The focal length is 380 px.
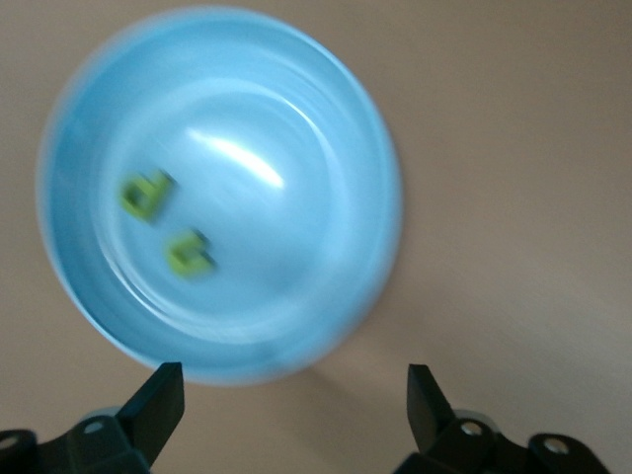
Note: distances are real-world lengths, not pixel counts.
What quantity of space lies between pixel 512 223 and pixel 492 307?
0.05m

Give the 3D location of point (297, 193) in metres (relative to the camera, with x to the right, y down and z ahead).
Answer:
(-0.012, -0.028, 0.221)

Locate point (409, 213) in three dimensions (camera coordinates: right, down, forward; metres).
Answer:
(0.052, -0.016, 0.220)

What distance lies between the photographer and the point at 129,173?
0.752 feet

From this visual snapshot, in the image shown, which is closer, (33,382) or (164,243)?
(164,243)

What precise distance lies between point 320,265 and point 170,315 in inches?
3.73

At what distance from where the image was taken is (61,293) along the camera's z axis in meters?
0.25

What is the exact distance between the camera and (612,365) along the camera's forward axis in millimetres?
213

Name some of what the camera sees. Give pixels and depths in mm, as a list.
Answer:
- blue plate (267, 316): 222 mm

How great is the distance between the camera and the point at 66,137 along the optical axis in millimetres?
217

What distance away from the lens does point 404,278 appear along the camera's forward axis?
222 millimetres

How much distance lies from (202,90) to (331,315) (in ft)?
0.49

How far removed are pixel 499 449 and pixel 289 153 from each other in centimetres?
17.2

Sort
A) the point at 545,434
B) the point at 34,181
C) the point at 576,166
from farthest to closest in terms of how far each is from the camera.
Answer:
1. the point at 34,181
2. the point at 576,166
3. the point at 545,434

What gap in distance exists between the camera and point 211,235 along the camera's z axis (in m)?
0.23

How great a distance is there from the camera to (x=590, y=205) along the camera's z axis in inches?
8.28

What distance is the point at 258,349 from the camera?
215mm

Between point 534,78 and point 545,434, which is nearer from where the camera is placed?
point 545,434
